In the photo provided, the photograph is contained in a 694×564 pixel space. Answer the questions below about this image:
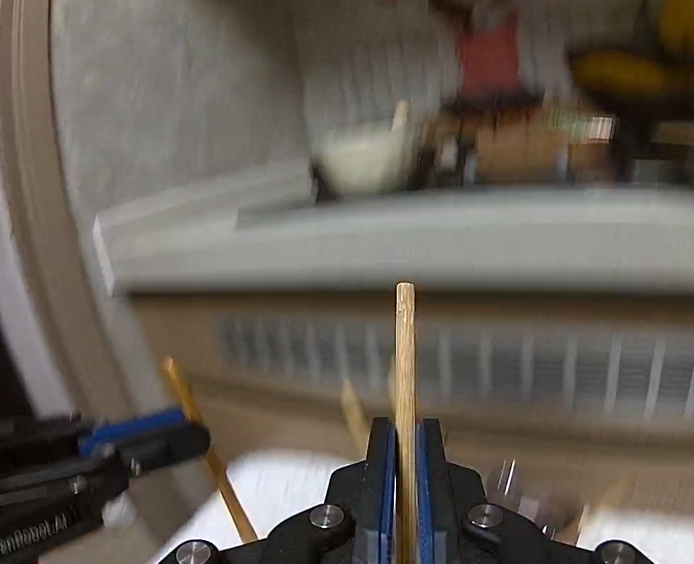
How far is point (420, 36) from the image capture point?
32.17 inches

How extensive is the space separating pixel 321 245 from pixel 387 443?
0.28 m

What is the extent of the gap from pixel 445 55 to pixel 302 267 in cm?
66.1

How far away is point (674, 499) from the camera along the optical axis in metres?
0.29

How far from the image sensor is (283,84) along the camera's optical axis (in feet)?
3.12

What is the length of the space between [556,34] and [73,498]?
3.047 ft

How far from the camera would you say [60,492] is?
100mm

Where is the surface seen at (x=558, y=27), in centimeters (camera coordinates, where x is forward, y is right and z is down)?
(66.6, 38.7, -50.8)

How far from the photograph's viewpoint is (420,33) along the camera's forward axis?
814mm

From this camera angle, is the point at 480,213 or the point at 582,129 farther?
the point at 582,129

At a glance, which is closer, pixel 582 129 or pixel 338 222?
pixel 338 222

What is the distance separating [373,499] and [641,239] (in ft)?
0.84

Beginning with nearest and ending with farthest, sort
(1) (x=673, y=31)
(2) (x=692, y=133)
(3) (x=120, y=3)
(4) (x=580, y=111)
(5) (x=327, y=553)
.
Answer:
(5) (x=327, y=553), (1) (x=673, y=31), (2) (x=692, y=133), (3) (x=120, y=3), (4) (x=580, y=111)

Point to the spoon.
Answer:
[218,473]

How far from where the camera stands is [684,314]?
255mm

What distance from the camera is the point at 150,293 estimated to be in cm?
60.3

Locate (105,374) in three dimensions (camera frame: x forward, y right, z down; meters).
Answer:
(0.593, -0.383, 0.133)

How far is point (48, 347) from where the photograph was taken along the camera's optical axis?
0.59 m
